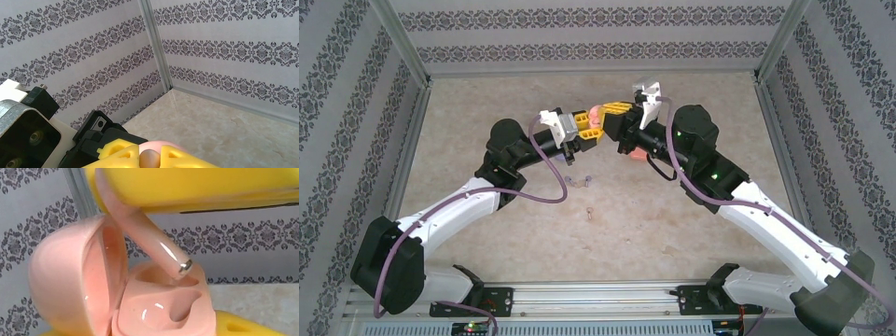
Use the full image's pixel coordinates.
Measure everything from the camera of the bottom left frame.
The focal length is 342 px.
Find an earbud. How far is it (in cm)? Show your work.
Pixel: (145, 231)
Endpoints: (96, 182), (185, 274)
Span in the image = sqrt((185 - 96)^2 + (274 - 182)^2) = 128 px
True span ≈ 2.8 cm
Depth = focal length * true span / span in the image = 342 * 2.8 / 128 = 7.5 cm
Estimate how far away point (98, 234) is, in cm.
7.6
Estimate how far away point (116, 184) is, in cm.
6.8
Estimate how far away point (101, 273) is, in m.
0.07
